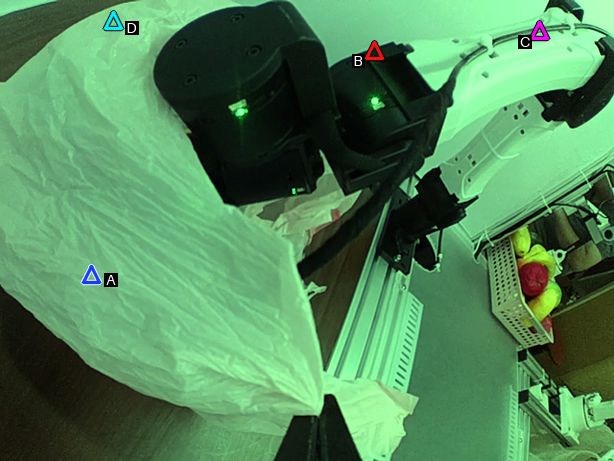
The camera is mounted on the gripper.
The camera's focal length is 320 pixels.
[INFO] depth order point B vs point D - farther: Point B.
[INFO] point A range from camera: 0.078 metres.
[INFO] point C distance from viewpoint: 0.167 metres.
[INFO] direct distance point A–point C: 0.301 metres.
